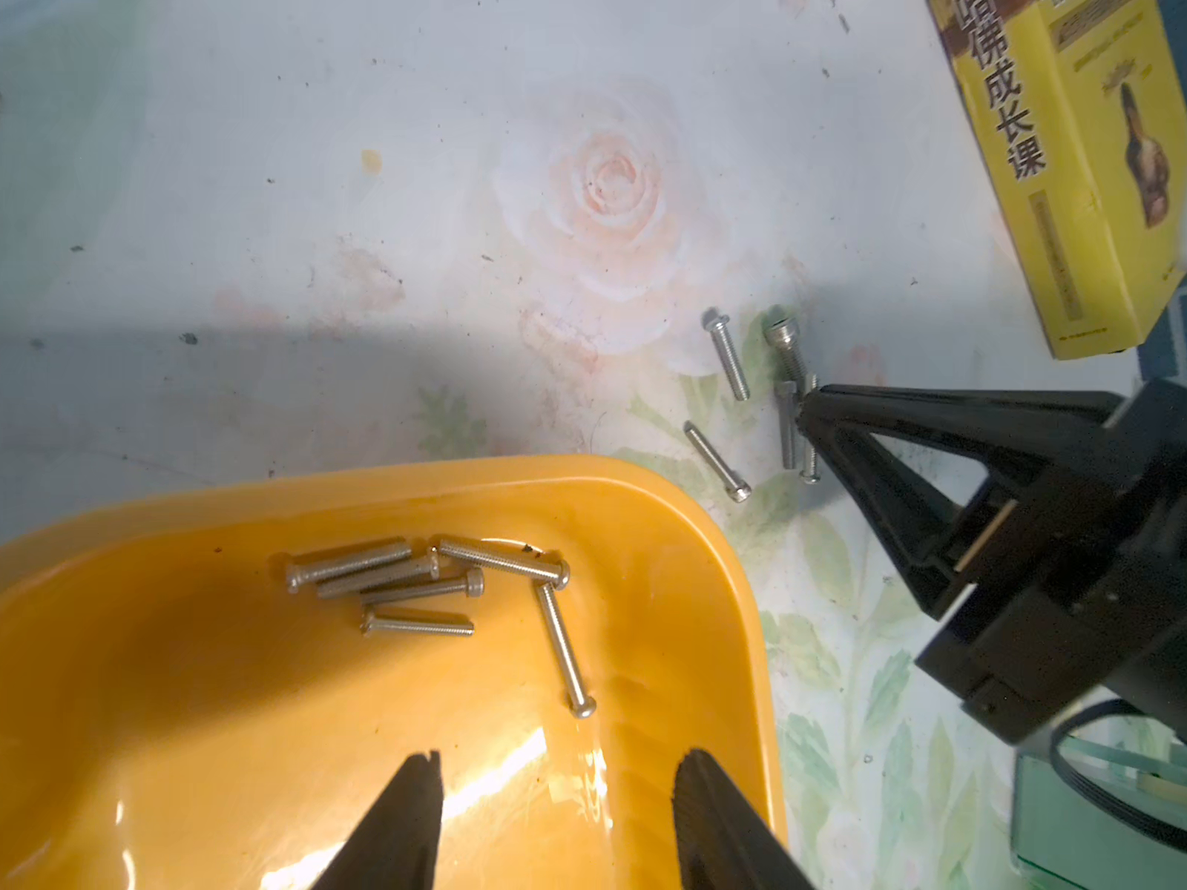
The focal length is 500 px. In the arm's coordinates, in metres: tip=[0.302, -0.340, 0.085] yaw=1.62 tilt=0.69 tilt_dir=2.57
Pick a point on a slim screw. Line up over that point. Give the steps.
Slim screw: at (397, 551)
Where the gripper would land: (464, 666)
Offset right in the image ≈ -0.021 m
Offset up in the image ≈ 0.034 m
Image right, in the arm's axes = (cos(yaw), sin(yaw)) = (cos(1.62), sin(1.62)) = (-0.049, 0.999)
Image up, in the arm's axes = (-sin(yaw), cos(yaw)) = (-0.999, -0.049)
Move = offset right × image right + offset up × image up = -0.021 × (-0.049, 0.999) + 0.034 × (-0.999, -0.049) = (-0.033, -0.023) m
Target = tip + move = (0.302, -0.340) + (-0.033, -0.023) = (0.269, -0.363) m
Distance to move = √((-0.033)² + (-0.023)²) = 0.040 m
Lined up before the move (within 0.02 m)? 0.040 ≥ 0.02, so no
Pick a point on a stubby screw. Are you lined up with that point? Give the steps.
Stubby screw: at (466, 585)
Where the gripper would land: (464, 666)
Offset right in the image ≈ -0.001 m
Offset up in the image ≈ 0.023 m
Image right, in the arm's axes = (cos(yaw), sin(yaw)) = (cos(1.62), sin(1.62)) = (-0.049, 0.999)
Image up, in the arm's axes = (-sin(yaw), cos(yaw)) = (-0.999, -0.049)
Move = offset right × image right + offset up × image up = -0.001 × (-0.049, 0.999) + 0.023 × (-0.999, -0.049) = (-0.023, -0.002) m
Target = tip + move = (0.302, -0.340) + (-0.023, -0.002) = (0.279, -0.342) m
Distance to move = √((-0.023)² + (-0.002)²) = 0.023 m
Lined up (within 0.02 m)? 0.023 ≥ 0.02, so no
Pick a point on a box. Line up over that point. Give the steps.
Box: at (1064, 72)
Where the gripper would land: (464, 666)
Offset right in the image ≈ 0.291 m
Offset up in the image ≈ 0.253 m
Image right, in the arm's axes = (cos(yaw), sin(yaw)) = (cos(1.62), sin(1.62)) = (-0.049, 0.999)
Image up, in the arm's axes = (-sin(yaw), cos(yaw)) = (-0.999, -0.049)
Move = offset right × image right + offset up × image up = 0.291 × (-0.049, 0.999) + 0.253 × (-0.999, -0.049) = (-0.267, 0.278) m
Target = tip + move = (0.302, -0.340) + (-0.267, 0.278) = (0.035, -0.062) m
Distance to move = √((-0.267)² + 0.278²) = 0.385 m
Lined up before the move (within 0.02 m)? 0.385 ≥ 0.02, so no
